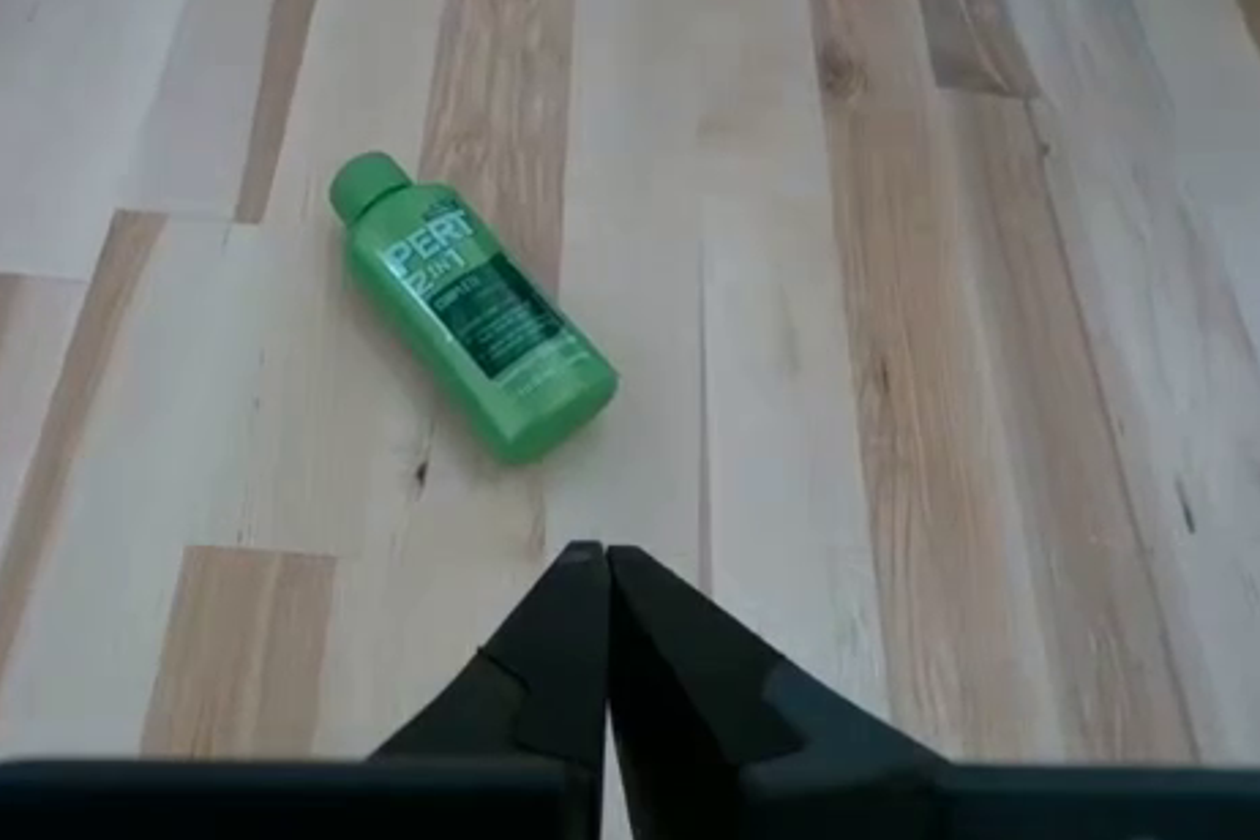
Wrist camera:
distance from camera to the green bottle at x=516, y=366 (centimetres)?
Somewhere near 22.4 cm.
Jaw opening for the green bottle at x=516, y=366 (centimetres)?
Approximately 3.5 cm.
